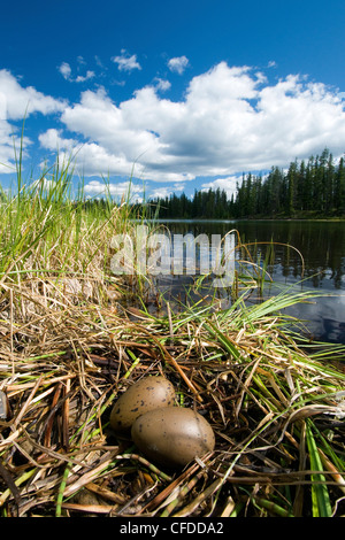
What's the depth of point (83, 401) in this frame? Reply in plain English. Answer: Point (83, 401) sits about 364 millimetres away.
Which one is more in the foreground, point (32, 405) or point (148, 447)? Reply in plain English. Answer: Point (148, 447) is nearer.
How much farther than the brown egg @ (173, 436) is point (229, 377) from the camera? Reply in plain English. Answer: Depth difference is 119 millimetres.
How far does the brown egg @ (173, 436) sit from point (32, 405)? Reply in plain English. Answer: Around 177 millimetres.
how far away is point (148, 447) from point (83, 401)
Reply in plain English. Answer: Somewhere around 113 millimetres.
